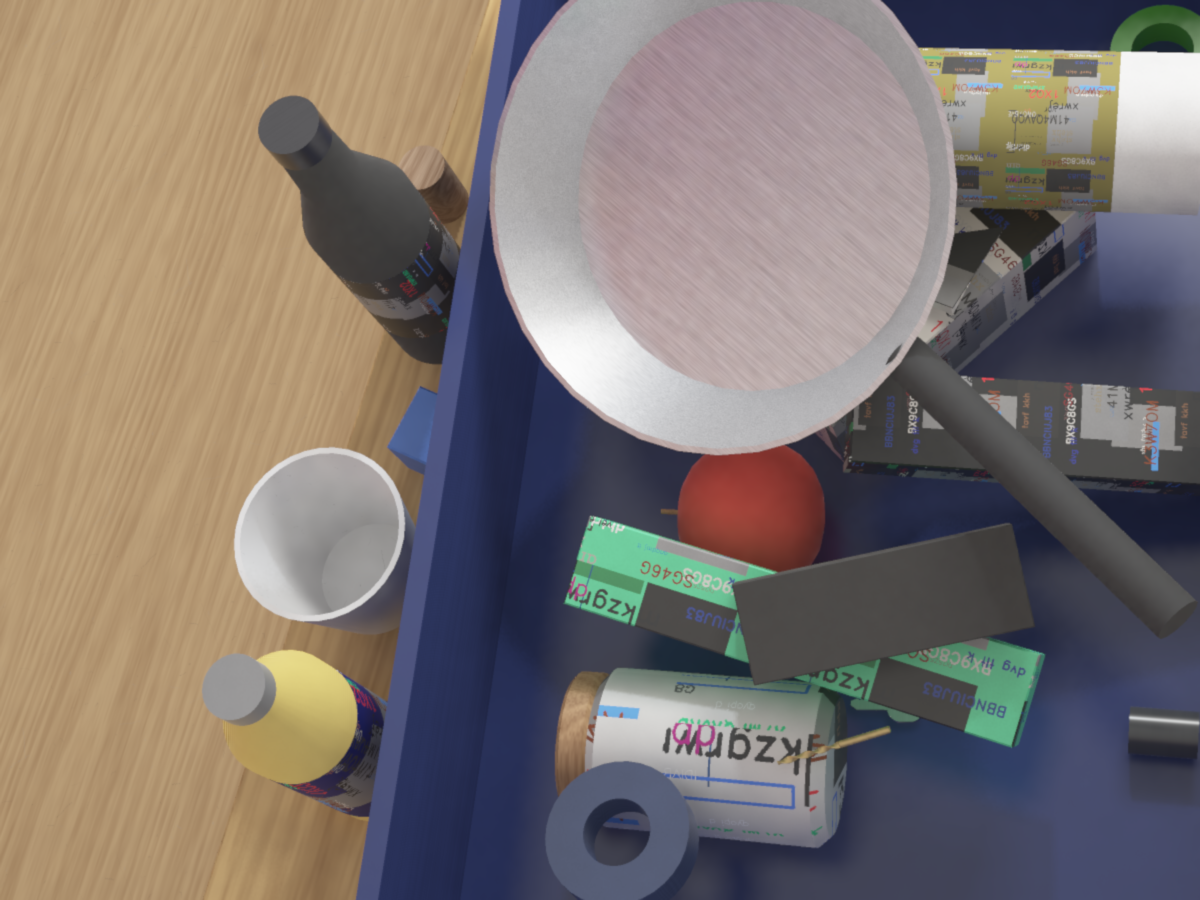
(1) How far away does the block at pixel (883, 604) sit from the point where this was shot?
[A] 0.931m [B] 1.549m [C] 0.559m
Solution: A
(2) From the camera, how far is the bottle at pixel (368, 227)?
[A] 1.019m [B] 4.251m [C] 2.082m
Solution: A
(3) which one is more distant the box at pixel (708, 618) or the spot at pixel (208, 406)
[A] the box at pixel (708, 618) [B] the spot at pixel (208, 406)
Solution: B
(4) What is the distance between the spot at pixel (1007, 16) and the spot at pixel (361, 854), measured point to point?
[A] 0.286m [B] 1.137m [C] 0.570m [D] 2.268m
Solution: C
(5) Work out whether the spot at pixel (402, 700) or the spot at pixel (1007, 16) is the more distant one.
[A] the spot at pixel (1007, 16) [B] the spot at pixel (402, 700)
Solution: A
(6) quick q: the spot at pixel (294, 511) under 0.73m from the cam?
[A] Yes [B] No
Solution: B
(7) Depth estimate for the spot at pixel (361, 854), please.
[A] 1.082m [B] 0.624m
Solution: A
